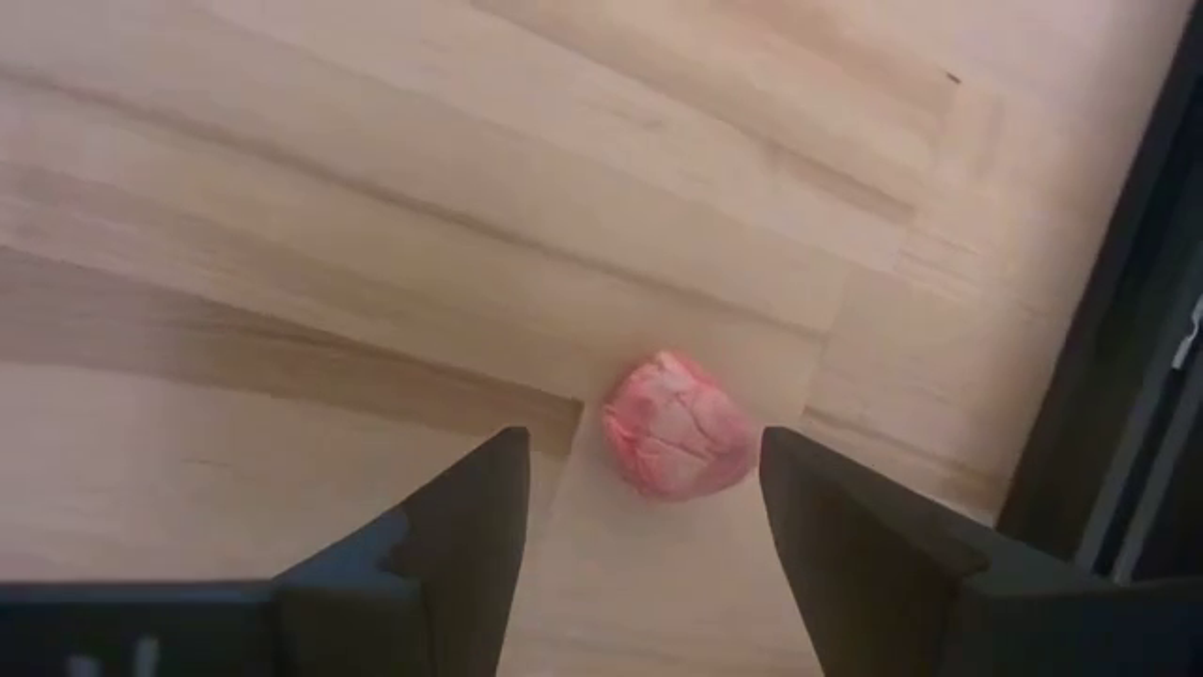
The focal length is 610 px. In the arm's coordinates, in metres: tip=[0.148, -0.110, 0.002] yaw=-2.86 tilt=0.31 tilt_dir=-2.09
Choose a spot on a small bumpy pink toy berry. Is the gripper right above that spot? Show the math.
Small bumpy pink toy berry: at (683, 435)
Spot straight below the gripper: (643, 434)
Offset right in the picture ~ 0.008 m
Offset up in the picture ~ 0.000 m
Picture right, in the arm's axes = (cos(yaw), sin(yaw)) = (cos(-2.86), sin(-2.86)) = (-0.961, -0.278)
Picture up, in the arm's axes = (-sin(yaw), cos(yaw)) = (0.278, -0.961)
Move = offset right * picture right + offset up * picture up = 0.008 * (-0.961, -0.278) + 0.000 * (0.278, -0.961) = (-0.008, -0.002) m
New position = tip + move = (0.148, -0.110) + (-0.008, -0.002) = (0.140, -0.112) m
Length of the move = sqrt((-0.008)**2 + (-0.002)**2) = 0.008 m
Lined up (within 0.02 m)? 0.008 < 0.02, so yes
